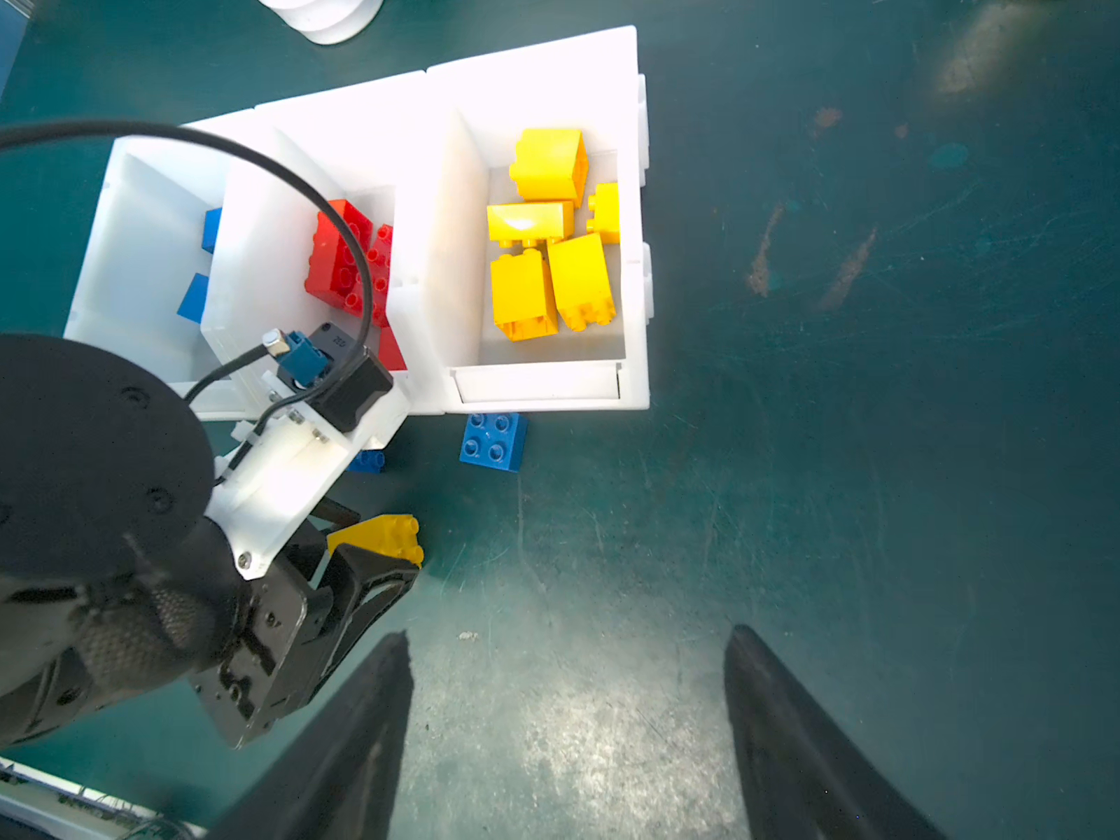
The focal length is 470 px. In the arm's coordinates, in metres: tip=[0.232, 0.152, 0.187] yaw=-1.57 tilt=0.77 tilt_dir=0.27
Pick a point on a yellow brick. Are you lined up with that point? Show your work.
Yellow brick: at (379, 534)
Spot straight below the gripper: (631, 573)
Offset right in the picture ≈ -0.129 m
Offset up in the picture ≈ 0.021 m
Picture right, in the arm's axes = (cos(yaw), sin(yaw)) = (cos(-1.57), sin(-1.57)) = (0.001, -1.000)
Picture up, in the arm's axes = (-sin(yaw), cos(yaw)) = (1.000, 0.001)
Move = offset right · picture right + offset up · picture up = -0.129 · (0.001, -1.000) + 0.021 · (1.000, 0.001) = (0.021, 0.129) m
Target = tip + move = (0.232, 0.152) + (0.021, 0.129) = (0.253, 0.281) m
Distance to move = √(0.021² + 0.129²) = 0.131 m
Lined up (within 0.02 m)? 0.131 ≥ 0.02, so no
